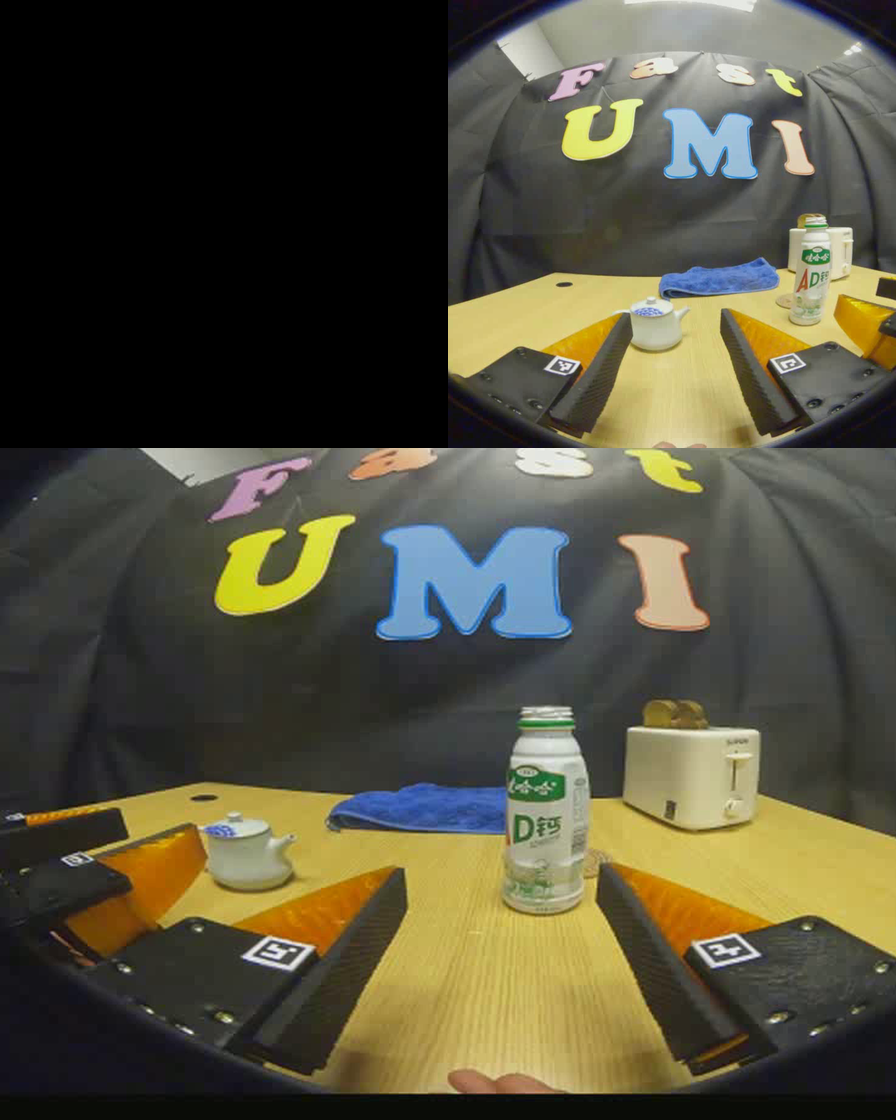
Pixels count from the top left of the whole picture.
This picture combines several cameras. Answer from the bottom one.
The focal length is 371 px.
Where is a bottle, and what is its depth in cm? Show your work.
Location: (546, 813)
Edge pixels: (505, 810), (591, 812)
Size in the image = sqrt((591 - 505)^2 + (812 - 810)^2) = 86 px
Actual size ≈ 6.3 cm
Depth = focal length * actual size / size in the image = 371 * 6.3 / 86 = 27.2 cm
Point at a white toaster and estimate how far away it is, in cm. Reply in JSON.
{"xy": [692, 774], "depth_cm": 41.8}
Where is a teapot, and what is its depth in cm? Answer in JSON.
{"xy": [248, 853], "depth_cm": 25.3}
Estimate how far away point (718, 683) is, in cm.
61.9
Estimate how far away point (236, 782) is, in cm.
69.5
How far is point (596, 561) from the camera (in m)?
0.598
